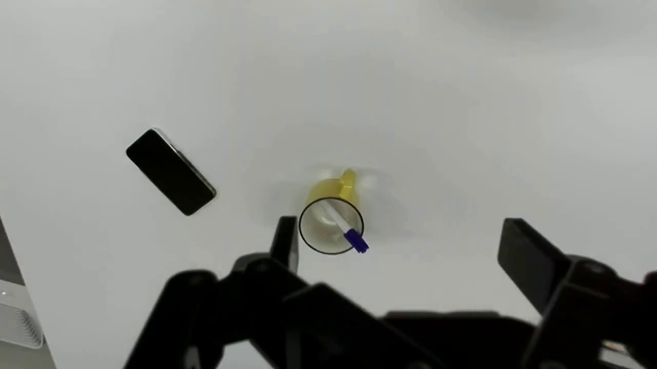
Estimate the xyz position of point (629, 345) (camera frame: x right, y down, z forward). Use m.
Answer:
(0.091, 0.049, 0.116)

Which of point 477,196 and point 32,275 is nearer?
point 477,196

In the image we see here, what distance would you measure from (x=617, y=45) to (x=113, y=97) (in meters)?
0.740

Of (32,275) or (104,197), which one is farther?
(32,275)

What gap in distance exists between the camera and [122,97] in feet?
1.913

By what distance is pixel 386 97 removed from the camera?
0.567m

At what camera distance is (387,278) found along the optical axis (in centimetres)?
70.0

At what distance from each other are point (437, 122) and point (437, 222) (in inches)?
6.96

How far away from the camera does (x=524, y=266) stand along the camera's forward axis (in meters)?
0.140

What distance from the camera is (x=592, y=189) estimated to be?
0.612 m

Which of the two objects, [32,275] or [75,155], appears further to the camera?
[32,275]

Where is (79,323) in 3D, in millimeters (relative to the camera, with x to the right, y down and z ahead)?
(-516, 283, 776)

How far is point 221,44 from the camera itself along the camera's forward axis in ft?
1.790

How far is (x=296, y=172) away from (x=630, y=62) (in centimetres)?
51.2

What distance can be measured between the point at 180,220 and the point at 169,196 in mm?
51

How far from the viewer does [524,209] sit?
24.87 inches

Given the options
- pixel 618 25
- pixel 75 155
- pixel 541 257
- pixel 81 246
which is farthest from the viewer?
pixel 81 246

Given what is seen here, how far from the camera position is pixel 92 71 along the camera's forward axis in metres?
0.569

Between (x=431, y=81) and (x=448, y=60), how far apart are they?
0.036m

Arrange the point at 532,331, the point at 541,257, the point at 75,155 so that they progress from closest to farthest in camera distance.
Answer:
the point at 532,331
the point at 541,257
the point at 75,155

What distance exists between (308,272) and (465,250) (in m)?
0.286

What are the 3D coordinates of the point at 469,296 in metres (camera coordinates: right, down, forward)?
(0.261, 0.209, 0.709)

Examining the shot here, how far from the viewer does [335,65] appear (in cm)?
55.1
